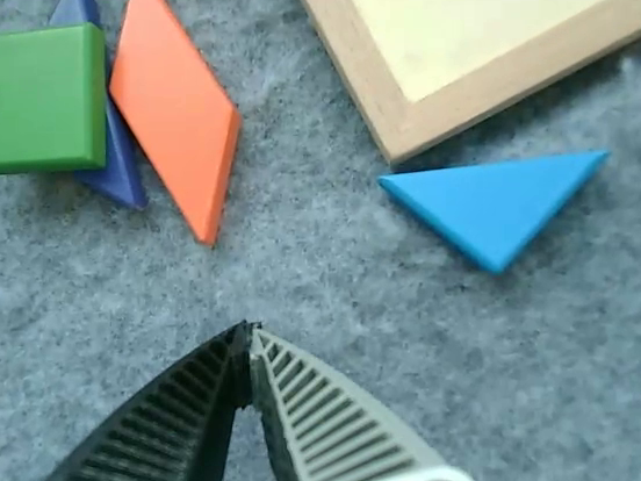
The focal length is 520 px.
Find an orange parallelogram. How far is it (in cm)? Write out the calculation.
Position in the image: (175, 105)
Edge pixels: (134, 137), (219, 84)
Size in pixels = √((219 - 134)² + (137 - 84)²) = 100 px
Real size ≈ 2.5 cm
Distance from the camera = focal length × real size / size in pixels = 520 × 2.5 / 100 = 13.0 cm
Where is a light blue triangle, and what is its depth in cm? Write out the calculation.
Position in the image: (494, 199)
Edge pixels: (492, 163), (505, 268)
Size in pixels = √((505 - 492)² + (268 - 163)²) = 106 px
Real size ≈ 2.3 cm
Distance from the camera = focal length × real size / size in pixels = 520 × 2.3 / 106 = 11.3 cm
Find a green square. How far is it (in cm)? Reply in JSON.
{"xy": [36, 97], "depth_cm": 12.7}
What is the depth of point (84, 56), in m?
0.126
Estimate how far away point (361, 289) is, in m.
0.126
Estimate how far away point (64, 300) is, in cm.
14.1
